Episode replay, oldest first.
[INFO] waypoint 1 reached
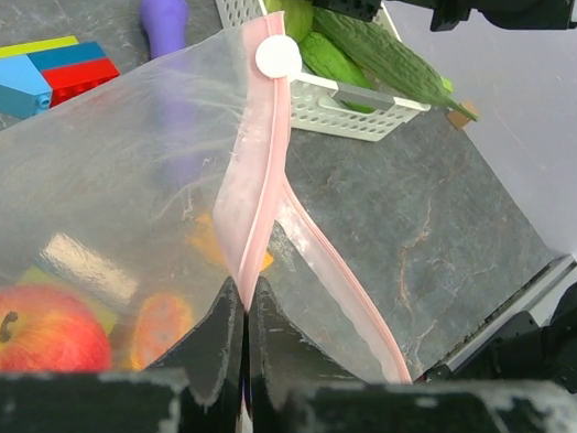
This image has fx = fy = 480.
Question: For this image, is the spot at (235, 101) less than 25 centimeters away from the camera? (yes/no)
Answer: Yes.

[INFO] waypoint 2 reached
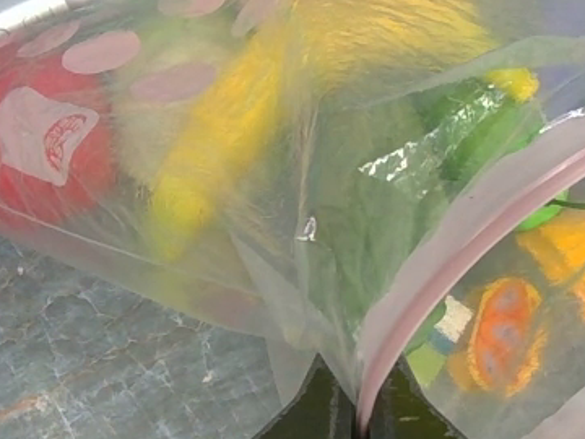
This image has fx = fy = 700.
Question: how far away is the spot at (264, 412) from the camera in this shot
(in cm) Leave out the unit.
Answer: 36.4

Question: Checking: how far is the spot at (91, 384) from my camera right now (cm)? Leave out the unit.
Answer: 35.5

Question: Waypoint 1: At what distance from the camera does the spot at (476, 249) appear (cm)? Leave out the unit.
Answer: 61.7

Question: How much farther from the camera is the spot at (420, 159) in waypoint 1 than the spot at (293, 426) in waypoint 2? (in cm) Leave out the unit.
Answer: 55.5

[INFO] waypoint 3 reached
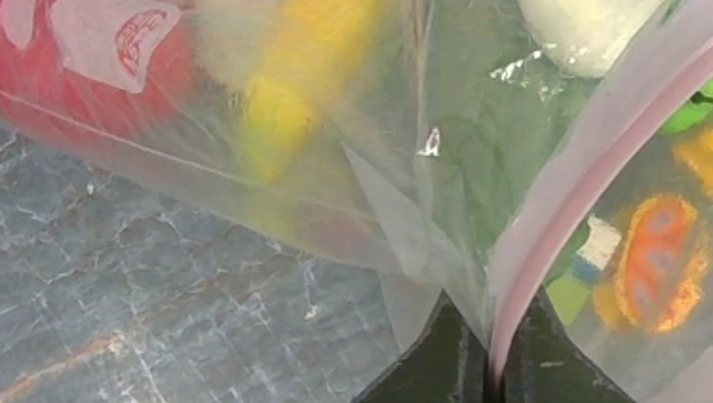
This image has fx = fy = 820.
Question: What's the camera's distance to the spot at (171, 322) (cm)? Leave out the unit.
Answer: 36.7

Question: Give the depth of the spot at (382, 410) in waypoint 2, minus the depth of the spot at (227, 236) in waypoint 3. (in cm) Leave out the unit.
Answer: -27.3

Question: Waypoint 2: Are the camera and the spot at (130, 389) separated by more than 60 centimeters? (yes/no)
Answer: No.

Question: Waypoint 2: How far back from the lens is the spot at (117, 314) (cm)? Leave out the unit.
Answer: 36.5

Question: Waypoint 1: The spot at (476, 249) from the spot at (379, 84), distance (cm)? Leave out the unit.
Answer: 24.0

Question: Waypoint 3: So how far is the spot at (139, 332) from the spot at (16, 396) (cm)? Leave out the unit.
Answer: 5.1

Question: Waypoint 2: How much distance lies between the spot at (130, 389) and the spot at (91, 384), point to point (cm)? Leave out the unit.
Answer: 1.9

